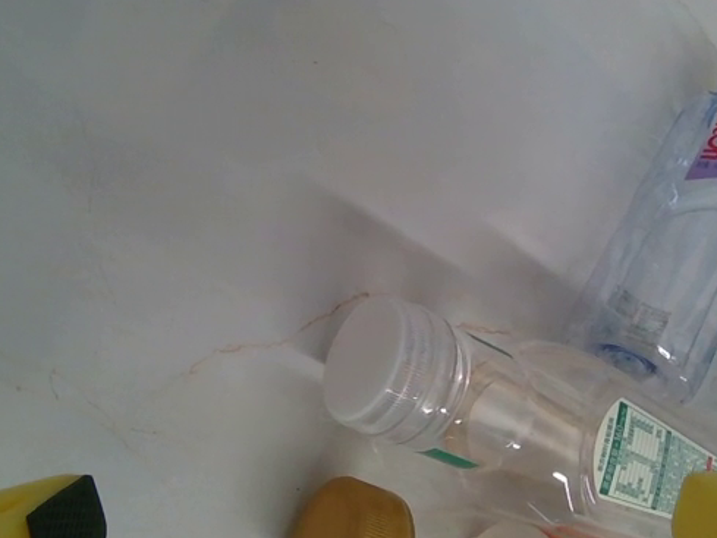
The Euclidean distance from the spot at 120,443 to the white-cap bottle located at 493,414 measures 10.4 cm.
The z-distance from the camera to the white-cap bottle located at 493,414 is 16.5 cm.
From where the picture was taken, the spot at 106,336 is about 15.5 cm away.
The depth of the spot at 591,35 is 26.9 cm.
In this image, the depth of the spot at 120,443 is roughly 15.4 cm.
